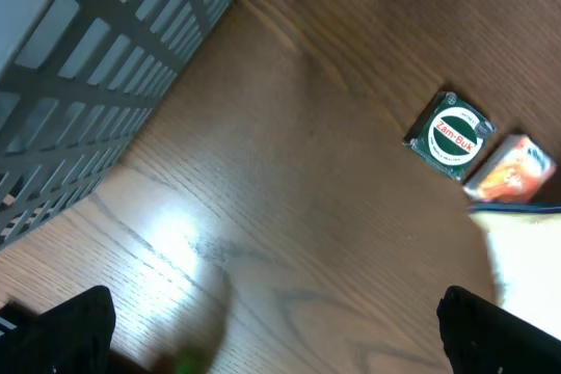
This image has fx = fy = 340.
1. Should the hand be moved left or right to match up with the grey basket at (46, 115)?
left
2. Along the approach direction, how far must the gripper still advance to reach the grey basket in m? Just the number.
0.070
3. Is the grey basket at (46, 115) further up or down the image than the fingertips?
up
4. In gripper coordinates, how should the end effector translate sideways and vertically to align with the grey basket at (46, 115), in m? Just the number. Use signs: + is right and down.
[-0.096, -0.037]
